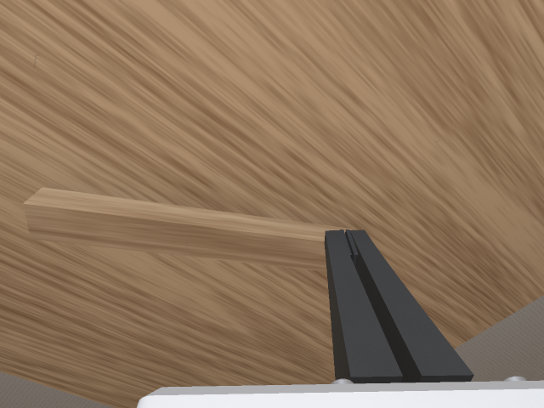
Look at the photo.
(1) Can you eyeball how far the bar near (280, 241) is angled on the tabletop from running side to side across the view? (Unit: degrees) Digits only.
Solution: 11
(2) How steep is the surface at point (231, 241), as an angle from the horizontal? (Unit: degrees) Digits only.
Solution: 0
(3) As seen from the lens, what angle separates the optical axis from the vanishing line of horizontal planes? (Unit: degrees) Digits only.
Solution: 59
